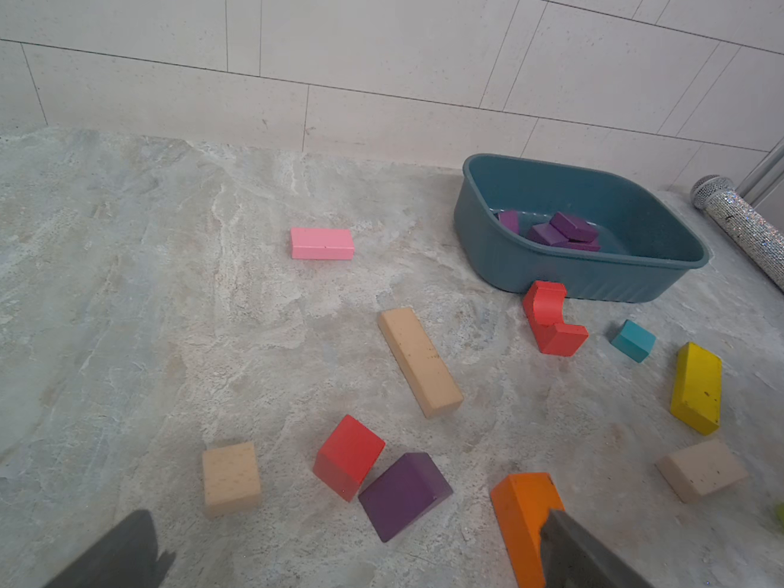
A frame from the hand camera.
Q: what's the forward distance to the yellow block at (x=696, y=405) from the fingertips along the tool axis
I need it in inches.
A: 7.4in
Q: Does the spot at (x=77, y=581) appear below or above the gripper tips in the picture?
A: below
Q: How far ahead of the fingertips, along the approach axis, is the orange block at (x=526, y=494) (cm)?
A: 9.8cm
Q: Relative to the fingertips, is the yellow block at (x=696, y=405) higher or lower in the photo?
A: higher
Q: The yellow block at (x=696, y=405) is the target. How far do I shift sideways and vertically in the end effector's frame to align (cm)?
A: right: 28.0cm and down: 13.9cm
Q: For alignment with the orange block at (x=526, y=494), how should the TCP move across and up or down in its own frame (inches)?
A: right: 4.0in and down: 4.9in
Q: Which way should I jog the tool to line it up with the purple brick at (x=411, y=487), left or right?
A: right
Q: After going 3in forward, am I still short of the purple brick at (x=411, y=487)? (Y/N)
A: Y
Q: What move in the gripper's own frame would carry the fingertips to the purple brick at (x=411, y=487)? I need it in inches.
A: right: 1.3in, down: 4.4in and forward: 3.7in
